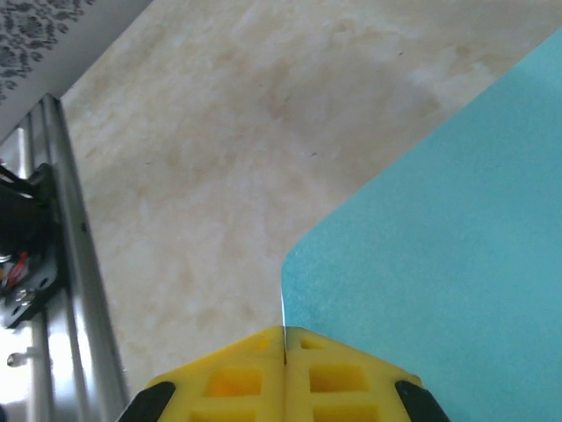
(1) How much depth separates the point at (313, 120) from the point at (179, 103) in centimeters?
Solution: 9.8 cm.
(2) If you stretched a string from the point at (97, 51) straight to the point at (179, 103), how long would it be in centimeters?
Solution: 33.1 cm.
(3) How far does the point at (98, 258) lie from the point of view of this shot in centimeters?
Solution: 28.0 cm.
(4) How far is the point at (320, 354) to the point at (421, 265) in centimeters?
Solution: 8.4 cm.
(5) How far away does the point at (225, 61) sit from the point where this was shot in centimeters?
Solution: 31.6 cm.
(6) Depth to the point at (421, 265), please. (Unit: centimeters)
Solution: 14.1 cm.
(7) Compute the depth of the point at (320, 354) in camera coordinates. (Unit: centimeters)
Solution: 7.4 cm.
